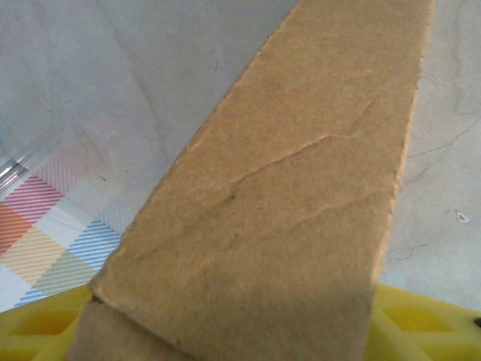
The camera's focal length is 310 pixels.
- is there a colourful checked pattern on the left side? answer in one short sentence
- yes, there's a colourful checked pattern at the lower left.
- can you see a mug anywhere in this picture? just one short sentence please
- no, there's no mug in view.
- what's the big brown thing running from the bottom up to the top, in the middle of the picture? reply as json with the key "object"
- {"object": "piece of cardboard"}
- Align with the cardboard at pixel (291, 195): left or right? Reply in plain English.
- Should be right.
